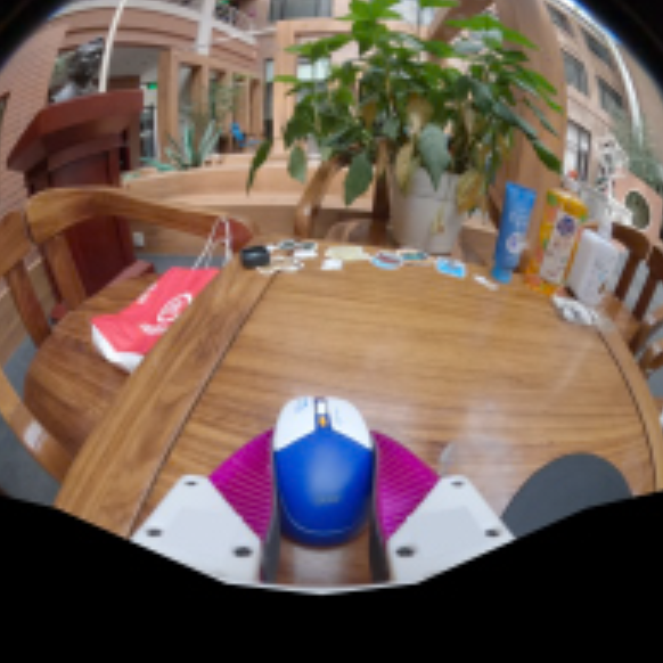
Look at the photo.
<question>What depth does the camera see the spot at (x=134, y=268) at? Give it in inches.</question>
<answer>around 52.3 inches</answer>
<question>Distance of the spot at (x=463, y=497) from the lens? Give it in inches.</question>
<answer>around 3.3 inches</answer>
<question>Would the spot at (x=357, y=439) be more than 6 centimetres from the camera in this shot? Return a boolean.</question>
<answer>true</answer>
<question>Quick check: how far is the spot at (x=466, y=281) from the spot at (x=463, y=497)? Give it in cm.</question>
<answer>around 38.4 centimetres</answer>
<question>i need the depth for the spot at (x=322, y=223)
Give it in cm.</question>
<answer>around 132.3 centimetres</answer>
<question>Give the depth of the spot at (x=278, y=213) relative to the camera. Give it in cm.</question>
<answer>around 139.3 centimetres</answer>
